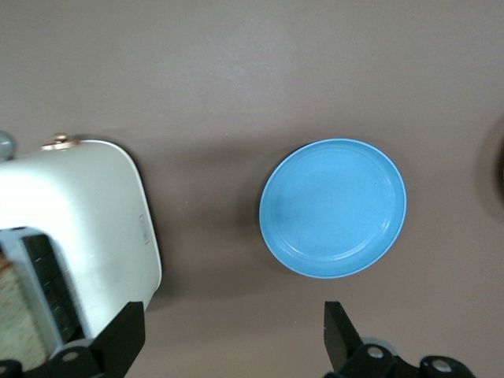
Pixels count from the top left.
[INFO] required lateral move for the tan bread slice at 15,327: left
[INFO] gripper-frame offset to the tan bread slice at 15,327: 20 centimetres left; 6 centimetres down; 9 centimetres forward
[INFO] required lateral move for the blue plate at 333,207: right
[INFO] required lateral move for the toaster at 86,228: left
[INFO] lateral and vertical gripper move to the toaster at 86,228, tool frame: 14 centimetres left; 2 centimetres up
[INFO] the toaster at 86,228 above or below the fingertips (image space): above
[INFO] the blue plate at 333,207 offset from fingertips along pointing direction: 26 centimetres
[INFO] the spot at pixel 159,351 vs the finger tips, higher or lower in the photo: lower
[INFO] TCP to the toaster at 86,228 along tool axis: 10 centimetres
